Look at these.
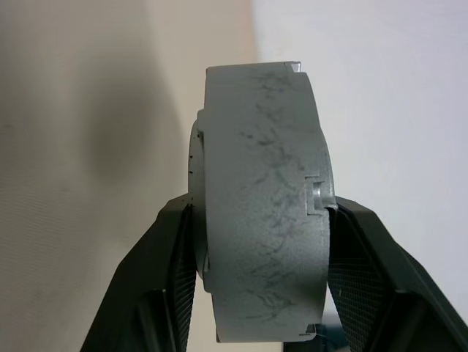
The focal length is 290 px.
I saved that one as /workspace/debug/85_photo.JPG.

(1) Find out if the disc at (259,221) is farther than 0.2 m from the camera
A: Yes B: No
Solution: B
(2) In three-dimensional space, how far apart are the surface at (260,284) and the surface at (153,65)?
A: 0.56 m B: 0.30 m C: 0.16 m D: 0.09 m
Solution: C
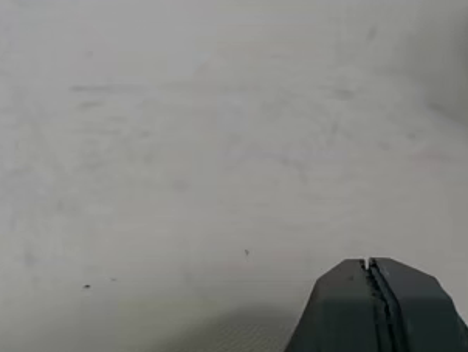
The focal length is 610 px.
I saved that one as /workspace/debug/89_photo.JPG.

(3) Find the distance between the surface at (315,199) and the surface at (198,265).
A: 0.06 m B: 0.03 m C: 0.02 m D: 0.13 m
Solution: B
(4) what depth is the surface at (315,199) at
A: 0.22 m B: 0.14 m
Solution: B
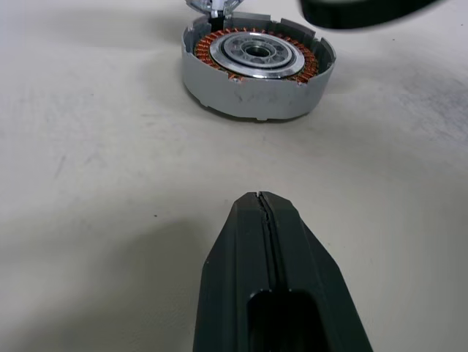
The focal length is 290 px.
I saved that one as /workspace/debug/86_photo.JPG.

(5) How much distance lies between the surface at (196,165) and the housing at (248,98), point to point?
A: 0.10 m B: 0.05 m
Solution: B
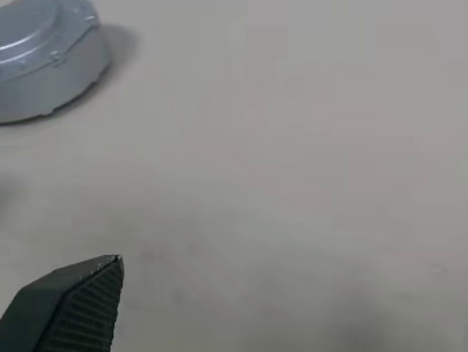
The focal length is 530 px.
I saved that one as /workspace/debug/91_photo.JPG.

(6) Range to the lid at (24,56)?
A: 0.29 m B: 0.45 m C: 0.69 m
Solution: A
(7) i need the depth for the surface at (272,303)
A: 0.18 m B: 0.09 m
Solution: A
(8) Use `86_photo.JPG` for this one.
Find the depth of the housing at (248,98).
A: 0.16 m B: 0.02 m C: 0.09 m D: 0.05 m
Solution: A
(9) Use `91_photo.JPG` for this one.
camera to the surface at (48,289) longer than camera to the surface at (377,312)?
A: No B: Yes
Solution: A
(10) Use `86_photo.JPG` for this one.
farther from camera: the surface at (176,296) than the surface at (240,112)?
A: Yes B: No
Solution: B
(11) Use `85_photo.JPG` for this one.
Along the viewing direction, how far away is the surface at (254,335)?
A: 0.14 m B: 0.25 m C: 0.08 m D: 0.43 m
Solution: C
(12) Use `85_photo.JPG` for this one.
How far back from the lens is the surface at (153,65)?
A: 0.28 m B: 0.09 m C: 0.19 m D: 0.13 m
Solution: C
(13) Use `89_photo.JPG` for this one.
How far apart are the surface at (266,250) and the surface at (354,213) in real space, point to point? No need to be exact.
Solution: 0.02 m.
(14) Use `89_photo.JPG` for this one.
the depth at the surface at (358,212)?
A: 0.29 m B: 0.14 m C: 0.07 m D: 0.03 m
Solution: B
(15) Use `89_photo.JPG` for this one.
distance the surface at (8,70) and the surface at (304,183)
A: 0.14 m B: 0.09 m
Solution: B
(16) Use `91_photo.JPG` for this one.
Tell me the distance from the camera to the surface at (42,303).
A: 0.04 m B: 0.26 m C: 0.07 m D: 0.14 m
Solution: C
